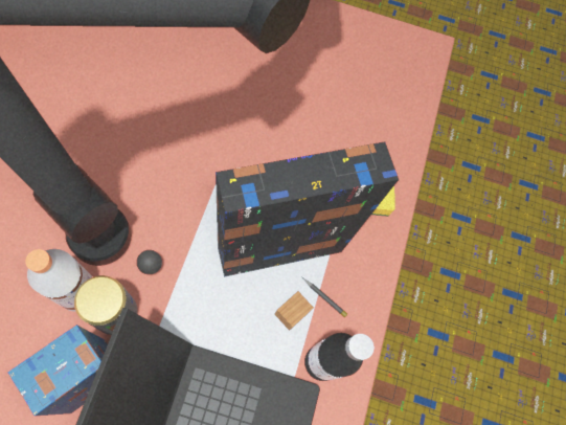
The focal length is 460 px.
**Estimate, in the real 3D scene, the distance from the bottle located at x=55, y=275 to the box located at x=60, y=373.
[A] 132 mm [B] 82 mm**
A

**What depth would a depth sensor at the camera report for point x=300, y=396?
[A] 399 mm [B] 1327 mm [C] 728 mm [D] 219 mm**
C

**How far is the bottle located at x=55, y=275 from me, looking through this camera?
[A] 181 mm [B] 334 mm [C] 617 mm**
C

